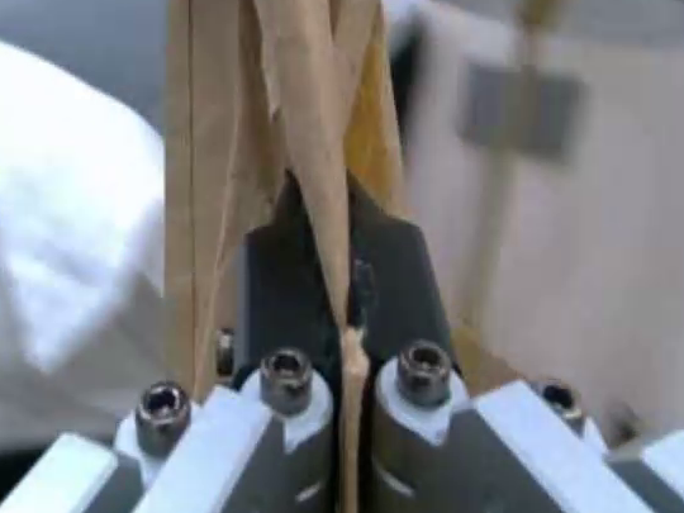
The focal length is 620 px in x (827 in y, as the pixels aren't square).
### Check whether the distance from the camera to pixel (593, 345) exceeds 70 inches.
No

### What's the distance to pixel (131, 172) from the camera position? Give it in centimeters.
56 centimeters

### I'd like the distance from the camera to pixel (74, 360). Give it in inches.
24 inches

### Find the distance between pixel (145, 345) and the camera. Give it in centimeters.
64 centimeters

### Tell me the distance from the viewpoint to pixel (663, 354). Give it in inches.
30 inches

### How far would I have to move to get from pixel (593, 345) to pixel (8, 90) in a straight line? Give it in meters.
0.71 meters

